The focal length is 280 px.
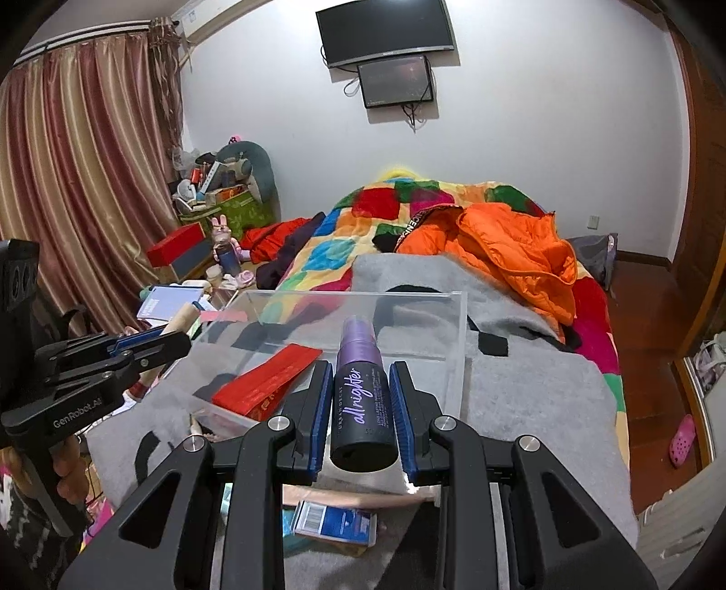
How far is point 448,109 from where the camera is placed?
4.135 feet

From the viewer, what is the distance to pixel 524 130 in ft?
3.854

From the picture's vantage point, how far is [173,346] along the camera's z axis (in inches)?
6.09

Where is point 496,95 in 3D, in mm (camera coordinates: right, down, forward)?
(777, -1153, 1106)

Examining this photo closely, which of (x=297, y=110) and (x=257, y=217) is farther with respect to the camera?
(x=257, y=217)

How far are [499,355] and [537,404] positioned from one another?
0.267ft

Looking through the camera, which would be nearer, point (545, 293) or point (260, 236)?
point (545, 293)

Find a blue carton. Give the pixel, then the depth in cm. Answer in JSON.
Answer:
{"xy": [336, 521], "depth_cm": 13.7}

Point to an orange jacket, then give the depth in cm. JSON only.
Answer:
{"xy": [509, 245], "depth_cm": 43.1}

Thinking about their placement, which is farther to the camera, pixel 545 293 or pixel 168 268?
pixel 168 268

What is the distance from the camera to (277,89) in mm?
1414

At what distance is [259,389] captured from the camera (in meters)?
0.260

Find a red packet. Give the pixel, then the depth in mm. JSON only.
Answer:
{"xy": [267, 380], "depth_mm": 274}

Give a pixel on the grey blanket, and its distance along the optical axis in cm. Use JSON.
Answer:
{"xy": [522, 395], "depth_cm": 21.2}

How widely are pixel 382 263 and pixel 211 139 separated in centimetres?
214.5

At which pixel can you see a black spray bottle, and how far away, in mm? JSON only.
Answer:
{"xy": [360, 412], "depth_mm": 95}

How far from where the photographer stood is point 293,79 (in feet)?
4.449

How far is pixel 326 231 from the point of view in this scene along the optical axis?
833 mm

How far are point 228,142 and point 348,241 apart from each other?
5.607 feet

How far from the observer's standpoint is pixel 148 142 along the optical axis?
53.16 inches

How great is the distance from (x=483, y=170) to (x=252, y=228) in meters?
1.545

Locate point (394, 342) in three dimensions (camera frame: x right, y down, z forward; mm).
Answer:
(39, 43, 291)
